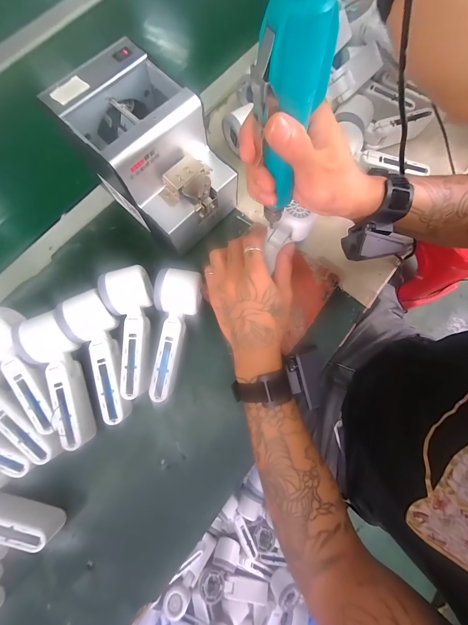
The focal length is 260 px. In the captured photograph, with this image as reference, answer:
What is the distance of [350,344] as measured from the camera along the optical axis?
50.8cm

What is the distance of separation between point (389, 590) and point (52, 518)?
350 mm

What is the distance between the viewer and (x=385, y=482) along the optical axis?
0.335m

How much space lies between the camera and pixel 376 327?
50.6 cm

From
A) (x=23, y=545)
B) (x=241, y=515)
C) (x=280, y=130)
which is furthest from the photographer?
(x=241, y=515)

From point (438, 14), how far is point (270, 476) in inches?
20.46

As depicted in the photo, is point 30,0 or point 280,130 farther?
point 30,0

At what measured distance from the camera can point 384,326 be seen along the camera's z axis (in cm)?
50.4

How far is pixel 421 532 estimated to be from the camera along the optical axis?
21.7 cm

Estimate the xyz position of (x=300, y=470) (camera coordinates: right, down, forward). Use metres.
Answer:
(0.069, 0.162, 0.272)

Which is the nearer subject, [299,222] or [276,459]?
[276,459]

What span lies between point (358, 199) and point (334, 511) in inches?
12.30

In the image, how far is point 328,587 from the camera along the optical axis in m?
0.241

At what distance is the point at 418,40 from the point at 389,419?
48.2 centimetres

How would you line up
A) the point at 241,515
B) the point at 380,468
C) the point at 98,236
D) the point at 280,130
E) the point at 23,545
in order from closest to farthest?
1. the point at 280,130
2. the point at 23,545
3. the point at 380,468
4. the point at 98,236
5. the point at 241,515

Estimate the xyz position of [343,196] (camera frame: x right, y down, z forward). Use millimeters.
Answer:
(102, -109, 233)

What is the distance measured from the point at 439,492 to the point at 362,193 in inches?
11.26

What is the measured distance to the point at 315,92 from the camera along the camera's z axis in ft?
0.546

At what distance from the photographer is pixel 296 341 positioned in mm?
327

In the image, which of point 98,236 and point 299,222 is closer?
point 299,222

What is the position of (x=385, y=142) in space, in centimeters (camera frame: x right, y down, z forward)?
(24.6, -27.5, 39.9)

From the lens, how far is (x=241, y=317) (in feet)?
0.953

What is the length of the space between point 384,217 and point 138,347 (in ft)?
1.048
